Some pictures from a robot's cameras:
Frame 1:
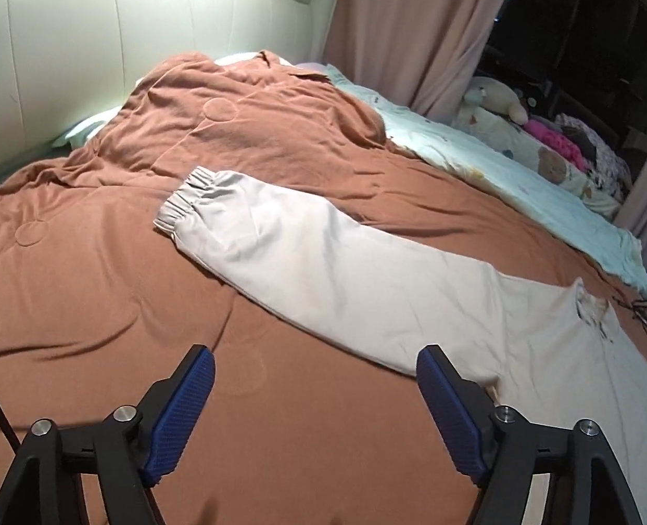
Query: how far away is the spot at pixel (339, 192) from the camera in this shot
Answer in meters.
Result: 0.539 m.
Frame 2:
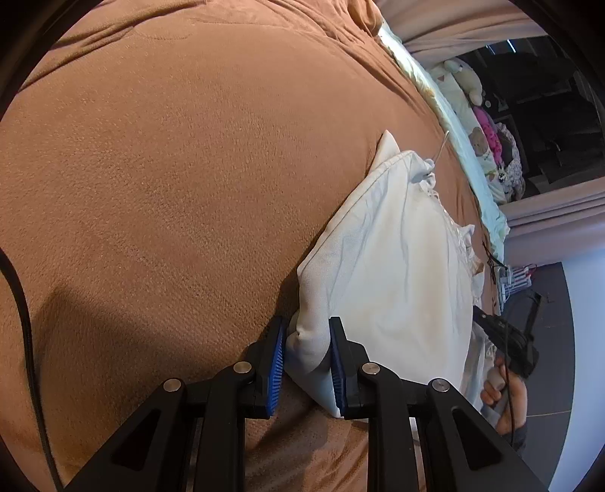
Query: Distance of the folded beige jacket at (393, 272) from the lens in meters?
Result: Looks like 0.173 m.
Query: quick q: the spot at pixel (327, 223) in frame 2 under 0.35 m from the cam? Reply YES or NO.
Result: YES.
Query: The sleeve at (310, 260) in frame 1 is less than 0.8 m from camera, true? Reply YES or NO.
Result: YES.
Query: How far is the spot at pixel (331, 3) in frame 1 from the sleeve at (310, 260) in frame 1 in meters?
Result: roughly 1.399 m
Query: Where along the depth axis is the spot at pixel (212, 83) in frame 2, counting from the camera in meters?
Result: I'd estimate 0.113 m.
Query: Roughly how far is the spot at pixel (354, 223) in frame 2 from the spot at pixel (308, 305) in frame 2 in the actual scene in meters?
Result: My estimate is 0.067 m.
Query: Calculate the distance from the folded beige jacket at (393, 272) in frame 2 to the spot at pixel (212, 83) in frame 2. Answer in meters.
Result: Roughly 0.193 m.
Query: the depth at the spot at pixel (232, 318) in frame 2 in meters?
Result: Depth: 0.103 m.
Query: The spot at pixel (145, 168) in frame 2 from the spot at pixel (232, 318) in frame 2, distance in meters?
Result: approx 0.084 m
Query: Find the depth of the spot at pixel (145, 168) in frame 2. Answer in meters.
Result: The camera is 0.084 m from the spot at pixel (145, 168) in frame 2.
